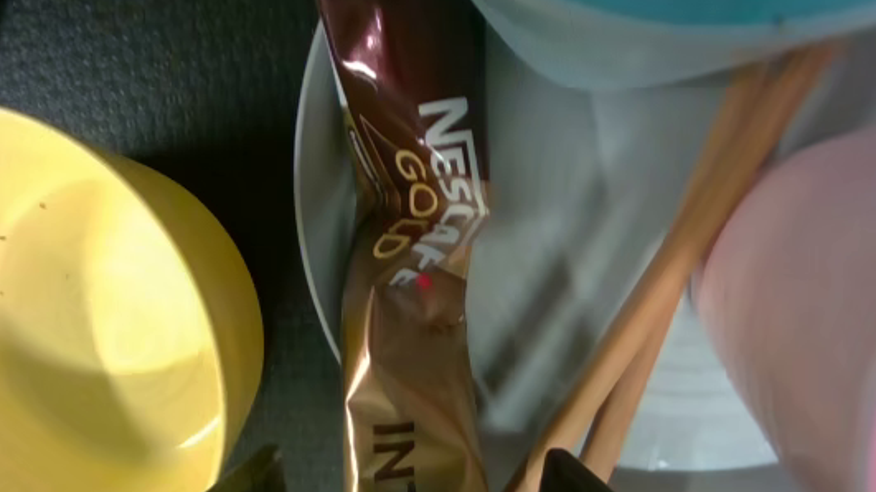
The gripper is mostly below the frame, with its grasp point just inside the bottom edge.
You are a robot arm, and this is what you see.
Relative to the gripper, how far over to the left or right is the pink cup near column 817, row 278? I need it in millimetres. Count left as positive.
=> -53
